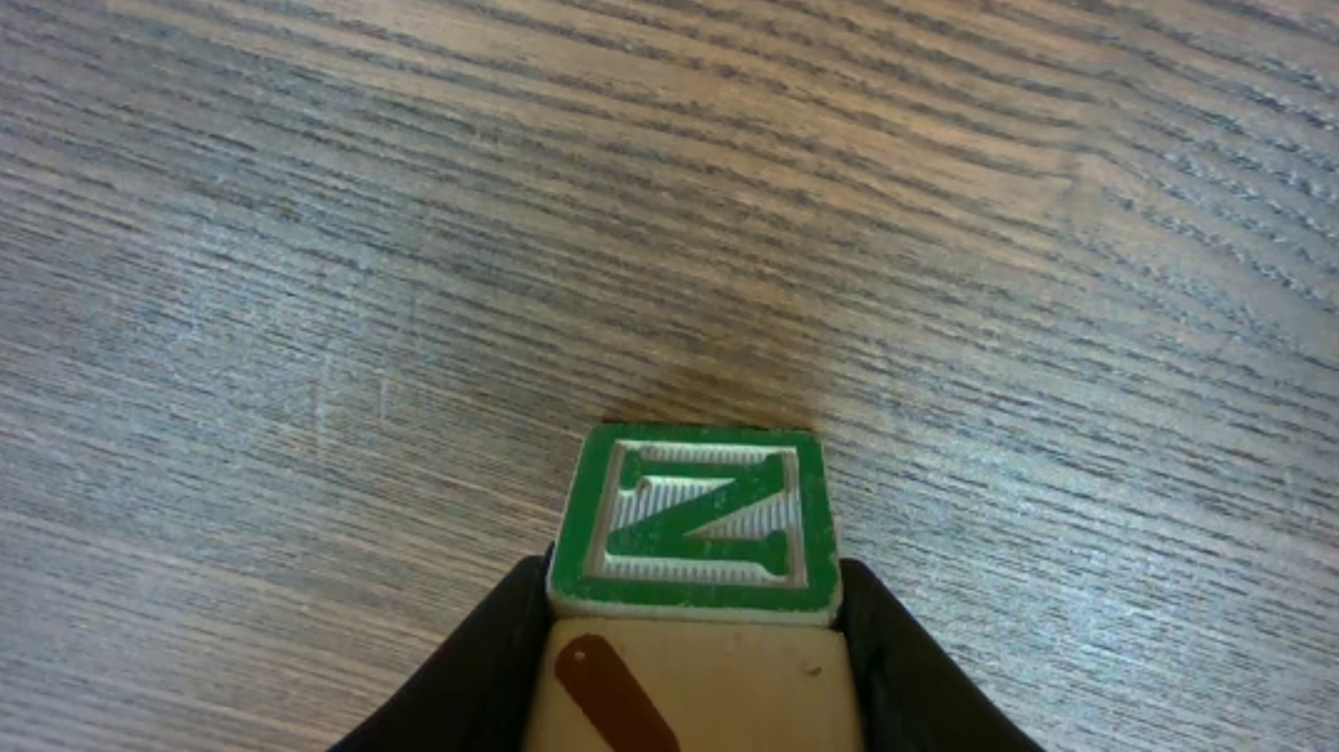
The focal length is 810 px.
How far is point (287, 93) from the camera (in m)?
0.089
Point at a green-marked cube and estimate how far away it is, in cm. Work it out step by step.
Position in the image: (698, 524)
Opposite edges: (563, 519), (832, 527)
Apparent size = sqrt((832 - 563)**2 + (527 - 519)**2) = 269 px
Actual size ~ 2.9 cm
Distance from the camera = focal length * actual size / apparent size = 810 * 2.9 / 269 = 8.7 cm
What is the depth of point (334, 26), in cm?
8.6
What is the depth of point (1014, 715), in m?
0.125
